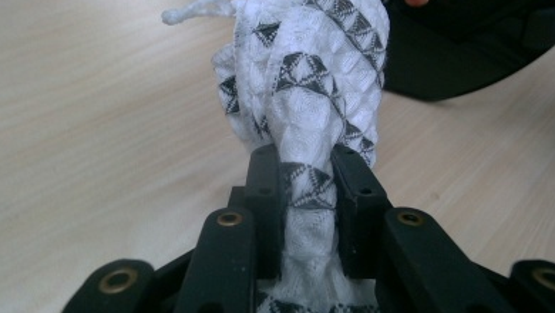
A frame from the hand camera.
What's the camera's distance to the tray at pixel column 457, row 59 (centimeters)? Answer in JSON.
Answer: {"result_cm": 22.4}
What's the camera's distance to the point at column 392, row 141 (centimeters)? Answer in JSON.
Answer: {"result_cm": 23.5}
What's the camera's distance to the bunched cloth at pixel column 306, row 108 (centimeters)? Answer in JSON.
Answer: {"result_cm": 8.5}
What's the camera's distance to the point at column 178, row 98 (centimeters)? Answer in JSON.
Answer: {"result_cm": 21.8}
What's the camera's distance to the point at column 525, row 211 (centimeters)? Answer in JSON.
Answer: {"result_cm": 22.9}
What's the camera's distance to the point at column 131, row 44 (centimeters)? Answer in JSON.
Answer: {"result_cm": 23.1}
